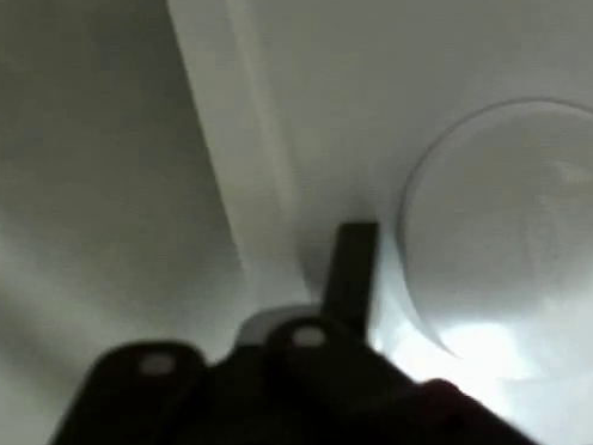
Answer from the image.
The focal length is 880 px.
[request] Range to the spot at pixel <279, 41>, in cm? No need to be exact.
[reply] Approx. 16 centimetres.
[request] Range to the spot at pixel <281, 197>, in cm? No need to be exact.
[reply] Approx. 16 centimetres.
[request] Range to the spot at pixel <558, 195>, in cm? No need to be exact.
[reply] Approx. 15 centimetres.
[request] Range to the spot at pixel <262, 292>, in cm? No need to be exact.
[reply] Approx. 17 centimetres.
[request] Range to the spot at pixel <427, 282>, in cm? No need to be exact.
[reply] Approx. 16 centimetres.
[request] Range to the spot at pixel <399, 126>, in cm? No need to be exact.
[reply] Approx. 16 centimetres.
